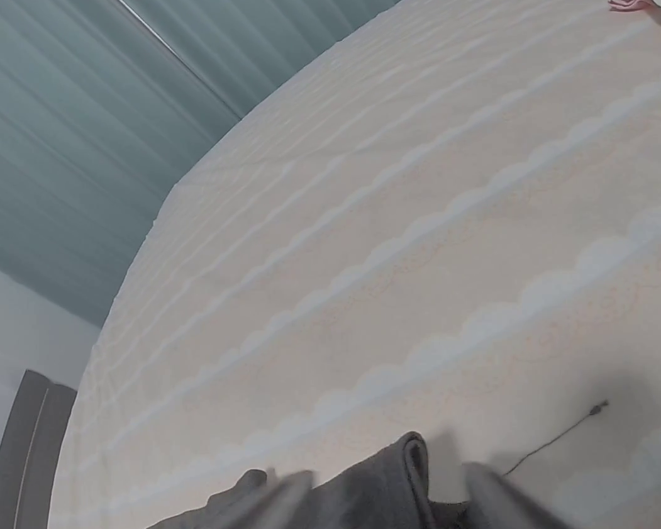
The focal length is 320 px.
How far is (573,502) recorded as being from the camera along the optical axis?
0.067 meters

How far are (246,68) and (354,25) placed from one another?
46.2 centimetres

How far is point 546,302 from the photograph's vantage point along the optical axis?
0.370 feet

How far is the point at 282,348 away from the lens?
20.5 cm

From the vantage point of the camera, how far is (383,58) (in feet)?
1.571

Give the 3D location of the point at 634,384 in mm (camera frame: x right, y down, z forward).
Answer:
(100, 37, 74)

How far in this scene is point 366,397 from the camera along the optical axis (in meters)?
0.143

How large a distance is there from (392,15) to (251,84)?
73.9 cm

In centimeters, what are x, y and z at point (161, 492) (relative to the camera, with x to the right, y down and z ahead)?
(-13.8, 16.9, 20.4)

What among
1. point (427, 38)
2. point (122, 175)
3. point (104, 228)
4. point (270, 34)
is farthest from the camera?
point (104, 228)

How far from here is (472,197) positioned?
0.575ft

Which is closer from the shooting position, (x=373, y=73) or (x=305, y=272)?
(x=305, y=272)

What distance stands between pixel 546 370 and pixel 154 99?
1619 mm

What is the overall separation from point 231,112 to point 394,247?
141.6cm

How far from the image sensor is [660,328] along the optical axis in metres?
0.077

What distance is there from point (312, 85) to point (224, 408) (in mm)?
673

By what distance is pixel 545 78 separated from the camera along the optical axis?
0.656 ft

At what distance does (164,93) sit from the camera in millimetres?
1261

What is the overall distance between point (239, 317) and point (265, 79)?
1330 mm

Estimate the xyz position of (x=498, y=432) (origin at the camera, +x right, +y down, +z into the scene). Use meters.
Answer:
(0.059, 0.059, 0.096)

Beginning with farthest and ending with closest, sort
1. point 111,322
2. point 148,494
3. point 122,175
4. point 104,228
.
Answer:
point 104,228 > point 122,175 > point 111,322 > point 148,494

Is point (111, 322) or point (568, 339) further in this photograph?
point (111, 322)

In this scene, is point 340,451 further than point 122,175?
No
